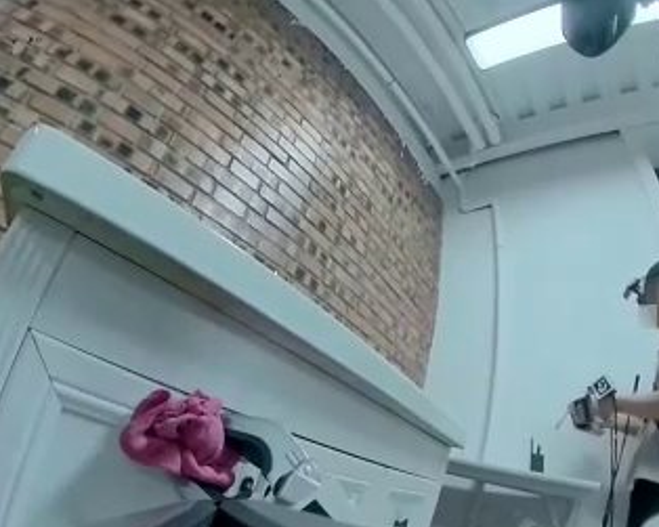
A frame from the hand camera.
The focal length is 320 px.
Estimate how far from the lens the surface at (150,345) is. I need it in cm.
about 23.7 centimetres

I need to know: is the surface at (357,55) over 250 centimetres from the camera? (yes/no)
no

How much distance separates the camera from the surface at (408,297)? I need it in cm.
about 176.1 centimetres

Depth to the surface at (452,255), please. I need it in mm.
about 2225 millimetres

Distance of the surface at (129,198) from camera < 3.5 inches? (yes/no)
no

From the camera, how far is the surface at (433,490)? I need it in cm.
about 68.5 centimetres

